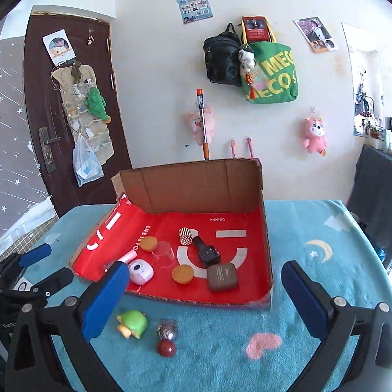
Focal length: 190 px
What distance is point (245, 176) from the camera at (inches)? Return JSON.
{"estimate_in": 15.5}

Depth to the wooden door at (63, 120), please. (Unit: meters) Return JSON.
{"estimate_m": 0.830}

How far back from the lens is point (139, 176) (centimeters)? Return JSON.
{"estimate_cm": 45.5}

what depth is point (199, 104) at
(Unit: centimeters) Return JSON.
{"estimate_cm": 103.3}

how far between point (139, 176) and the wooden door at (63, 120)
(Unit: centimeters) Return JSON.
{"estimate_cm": 86.3}

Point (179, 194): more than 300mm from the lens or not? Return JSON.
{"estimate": true}

